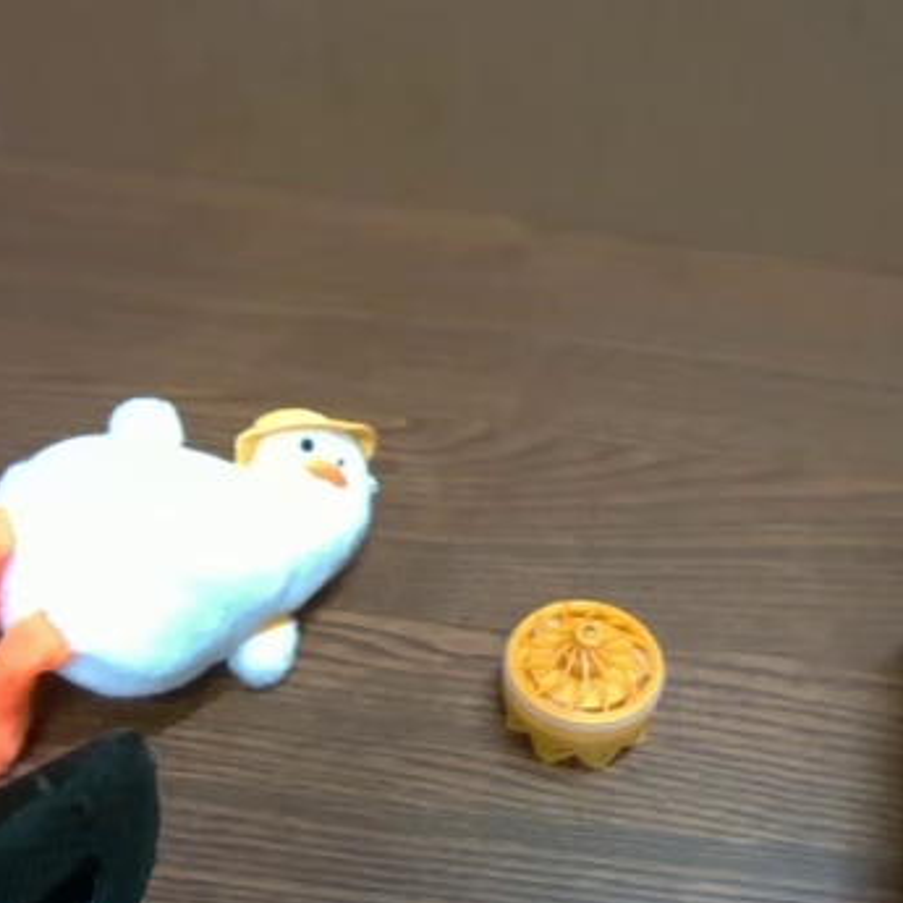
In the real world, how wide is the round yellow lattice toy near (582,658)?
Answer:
Somewhere near 2.0 inches.
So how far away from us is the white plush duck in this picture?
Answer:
About 9.3 inches.
